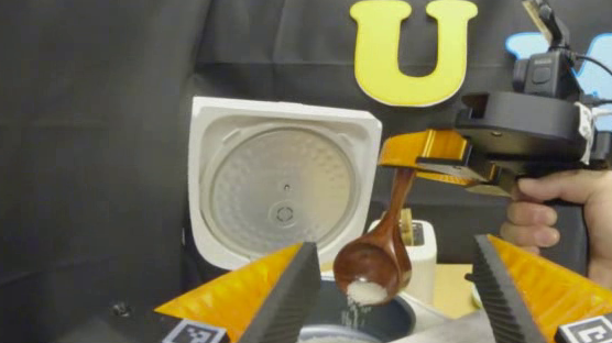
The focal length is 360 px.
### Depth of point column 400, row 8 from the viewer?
Estimated at 0.849 m.

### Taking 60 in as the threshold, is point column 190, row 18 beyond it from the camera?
nope

